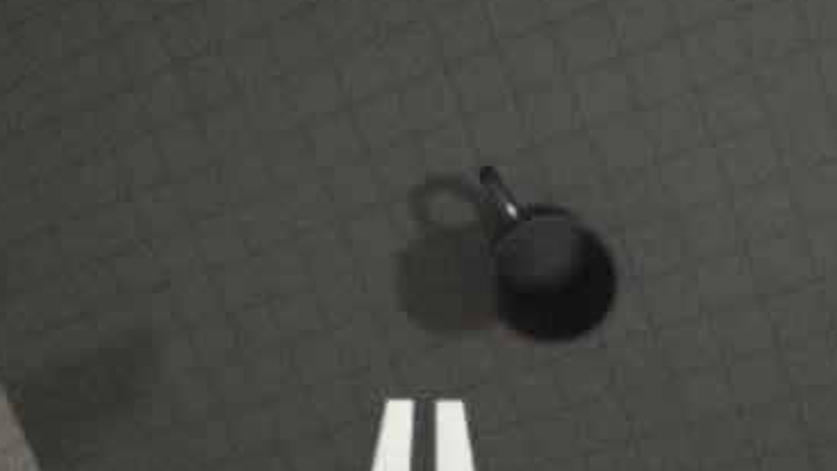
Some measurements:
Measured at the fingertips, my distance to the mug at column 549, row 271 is 0.25 metres.
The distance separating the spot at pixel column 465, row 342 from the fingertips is 0.26 metres.
